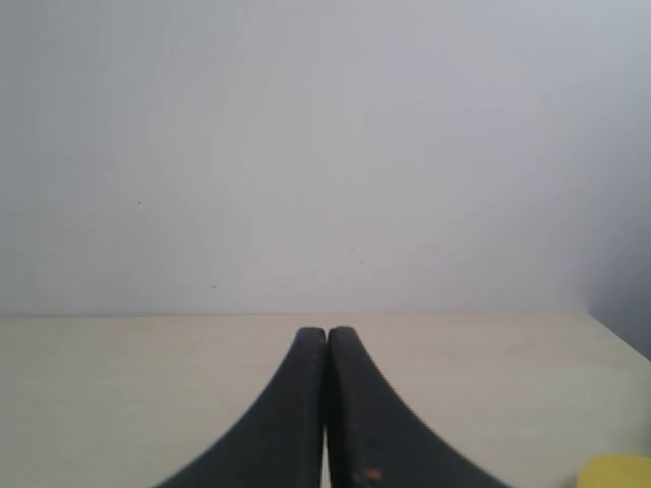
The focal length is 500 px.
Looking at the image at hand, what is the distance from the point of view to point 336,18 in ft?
2.004

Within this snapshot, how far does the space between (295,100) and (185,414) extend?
0.389 metres

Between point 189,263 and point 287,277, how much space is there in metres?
0.140

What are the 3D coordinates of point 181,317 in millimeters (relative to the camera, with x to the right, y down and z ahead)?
(-199, 131, 704)

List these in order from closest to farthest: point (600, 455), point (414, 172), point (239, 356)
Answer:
1. point (600, 455)
2. point (239, 356)
3. point (414, 172)

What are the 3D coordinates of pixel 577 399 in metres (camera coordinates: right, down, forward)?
(0.272, 0.188, 0.543)

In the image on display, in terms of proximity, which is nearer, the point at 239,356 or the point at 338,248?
the point at 239,356

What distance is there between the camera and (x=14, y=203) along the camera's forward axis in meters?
0.675

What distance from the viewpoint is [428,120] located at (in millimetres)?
658

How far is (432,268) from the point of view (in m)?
0.729

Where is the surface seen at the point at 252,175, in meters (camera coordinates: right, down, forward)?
(-0.095, -0.066, 0.675)

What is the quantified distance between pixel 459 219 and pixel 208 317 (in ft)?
1.244

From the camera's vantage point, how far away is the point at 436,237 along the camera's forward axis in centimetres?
71.4

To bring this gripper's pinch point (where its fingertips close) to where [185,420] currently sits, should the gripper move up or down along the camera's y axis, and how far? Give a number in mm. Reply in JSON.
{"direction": "down", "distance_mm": 157}

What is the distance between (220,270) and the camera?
2.359ft

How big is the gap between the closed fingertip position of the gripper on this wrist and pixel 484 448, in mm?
409

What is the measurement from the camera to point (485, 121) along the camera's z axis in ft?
2.168

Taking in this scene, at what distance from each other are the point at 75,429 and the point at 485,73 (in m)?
0.605

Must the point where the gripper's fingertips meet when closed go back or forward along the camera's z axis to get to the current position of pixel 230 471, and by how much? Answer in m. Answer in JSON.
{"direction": "back", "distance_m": 0.057}

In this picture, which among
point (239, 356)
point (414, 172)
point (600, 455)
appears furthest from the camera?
point (414, 172)

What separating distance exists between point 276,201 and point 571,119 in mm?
405

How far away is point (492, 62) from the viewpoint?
63.5 cm

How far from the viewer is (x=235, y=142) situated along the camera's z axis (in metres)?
0.660

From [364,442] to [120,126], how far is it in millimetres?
654

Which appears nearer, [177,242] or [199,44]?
[199,44]

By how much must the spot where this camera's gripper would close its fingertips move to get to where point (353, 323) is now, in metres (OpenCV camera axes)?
(0.040, 0.105, 0.576)

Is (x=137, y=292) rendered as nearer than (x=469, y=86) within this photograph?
No
